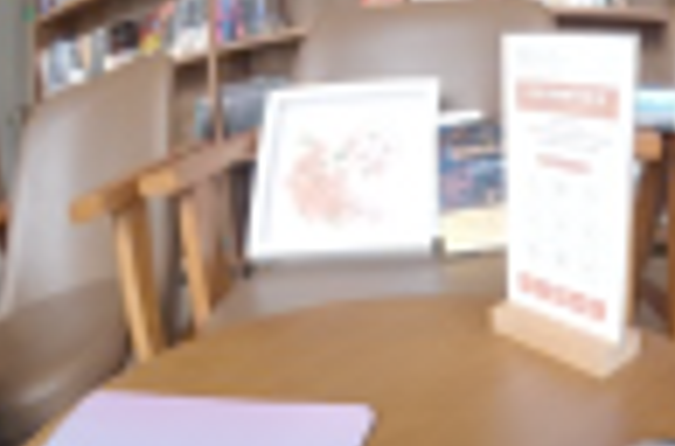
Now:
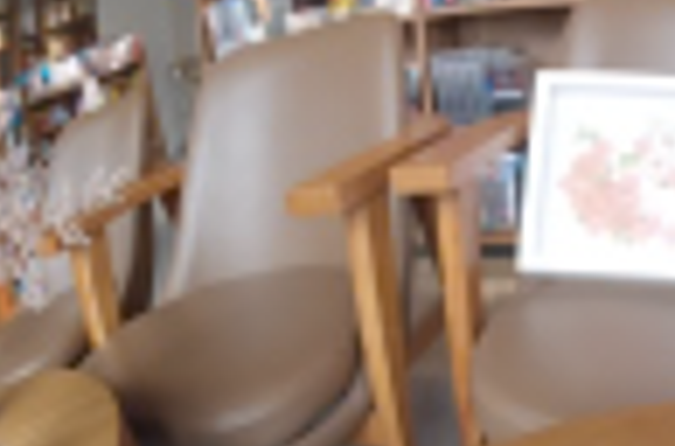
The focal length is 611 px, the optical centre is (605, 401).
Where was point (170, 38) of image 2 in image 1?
[13, 85]
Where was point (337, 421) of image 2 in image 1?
hidden
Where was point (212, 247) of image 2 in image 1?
[31, 272]
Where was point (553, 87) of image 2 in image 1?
[281, 102]
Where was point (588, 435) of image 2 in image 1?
[224, 336]
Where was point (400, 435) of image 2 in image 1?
hidden
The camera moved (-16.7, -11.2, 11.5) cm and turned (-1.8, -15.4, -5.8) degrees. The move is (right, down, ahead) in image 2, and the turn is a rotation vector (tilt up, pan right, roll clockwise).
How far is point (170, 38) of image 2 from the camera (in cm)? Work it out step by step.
Match in image 1: (13, 85)
Lens distortion: too large to triangulate
Estimated depth ≈ 374.9 cm
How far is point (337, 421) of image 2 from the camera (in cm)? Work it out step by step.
Match in image 1: hidden, so can't triangulate
Estimated depth ≈ 67.0 cm
